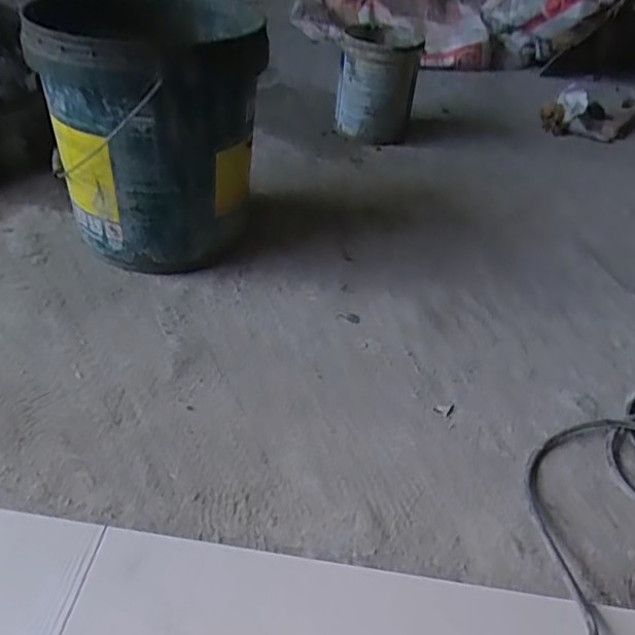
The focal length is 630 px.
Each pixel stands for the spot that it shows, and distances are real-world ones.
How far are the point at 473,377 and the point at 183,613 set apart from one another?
1.516 feet

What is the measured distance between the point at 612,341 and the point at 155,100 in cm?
68.2

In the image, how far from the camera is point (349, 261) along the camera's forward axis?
97.1 cm

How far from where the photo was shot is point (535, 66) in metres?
1.790

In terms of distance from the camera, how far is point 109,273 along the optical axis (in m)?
0.884

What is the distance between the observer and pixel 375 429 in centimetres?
72.4

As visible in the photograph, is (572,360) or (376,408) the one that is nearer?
(376,408)

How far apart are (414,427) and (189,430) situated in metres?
0.259

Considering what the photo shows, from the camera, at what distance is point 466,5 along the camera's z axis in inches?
71.73

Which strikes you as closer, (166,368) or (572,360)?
(166,368)

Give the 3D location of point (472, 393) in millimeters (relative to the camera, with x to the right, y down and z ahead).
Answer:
(193, 95, 783)

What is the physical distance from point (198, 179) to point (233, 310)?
17.9 cm

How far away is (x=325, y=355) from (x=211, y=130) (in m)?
0.322

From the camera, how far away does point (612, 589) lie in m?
0.598

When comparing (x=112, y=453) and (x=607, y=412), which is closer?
(x=112, y=453)

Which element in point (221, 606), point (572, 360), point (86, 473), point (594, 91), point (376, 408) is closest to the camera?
point (221, 606)

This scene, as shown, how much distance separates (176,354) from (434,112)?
1023mm

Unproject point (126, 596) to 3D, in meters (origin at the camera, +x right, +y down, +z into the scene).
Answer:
(-0.155, 0.226, 0.505)

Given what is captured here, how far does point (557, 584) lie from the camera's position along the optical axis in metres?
0.598

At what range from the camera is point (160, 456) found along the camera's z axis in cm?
66.2

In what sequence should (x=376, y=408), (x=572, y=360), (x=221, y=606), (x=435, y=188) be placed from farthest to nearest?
(x=435, y=188)
(x=572, y=360)
(x=376, y=408)
(x=221, y=606)

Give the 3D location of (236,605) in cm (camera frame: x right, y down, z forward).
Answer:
(-6.7, 23.6, 51.1)

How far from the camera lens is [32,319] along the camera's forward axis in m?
0.794
